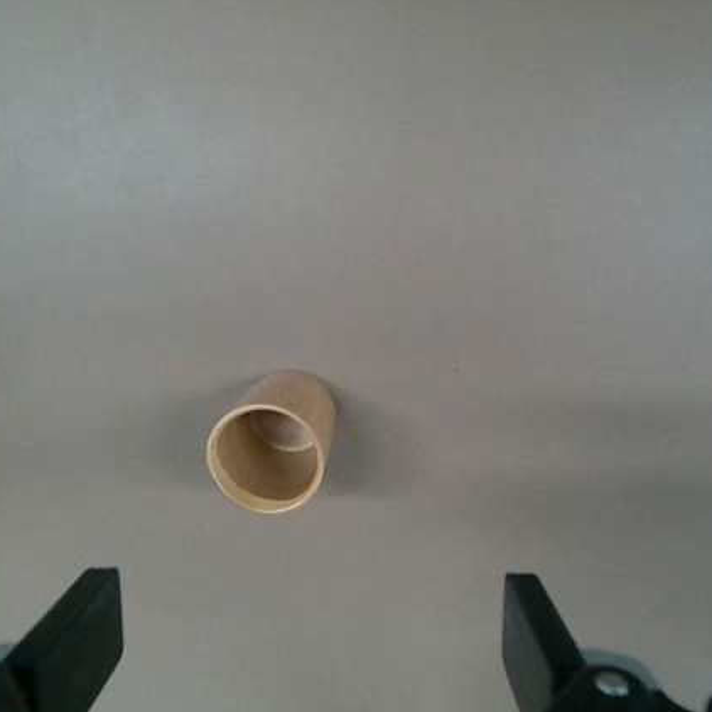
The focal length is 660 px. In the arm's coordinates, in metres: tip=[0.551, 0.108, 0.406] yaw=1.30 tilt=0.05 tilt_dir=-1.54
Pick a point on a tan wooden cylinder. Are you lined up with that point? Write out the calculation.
Tan wooden cylinder: pixel (269, 444)
Where the gripper would land: (367, 357)
Gap right in the image ≈ -0.086 m
Gap up in the image ≈ -0.074 m
Image right, in the arm's axes = (cos(yaw), sin(yaw)) = (cos(1.30), sin(1.30)) = (0.267, 0.964)
Image up, in the arm's axes = (-sin(yaw), cos(yaw)) = (-0.964, 0.267)
Move = gap right × image right + gap up × image up = -0.086 × (0.267, 0.964) + (-0.074) × (-0.964, 0.267) = (0.048, -0.103) m
New position = tip + move = (0.551, 0.108) + (0.048, -0.103) = (0.599, 0.005) m
Distance to move = √(0.048² + (-0.103)²) = 0.114 m
Lined up (within 0.02 m)? 0.114 ≥ 0.02, so no
